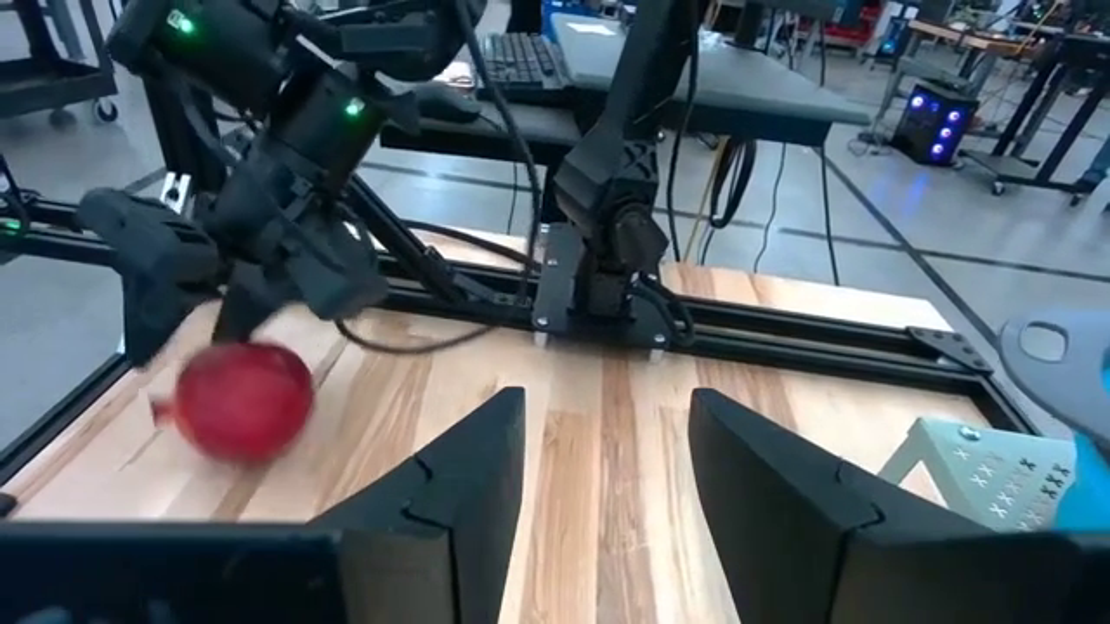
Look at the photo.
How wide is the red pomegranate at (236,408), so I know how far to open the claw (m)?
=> roughly 0.078 m
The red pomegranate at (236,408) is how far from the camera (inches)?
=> roughly 13.4 in
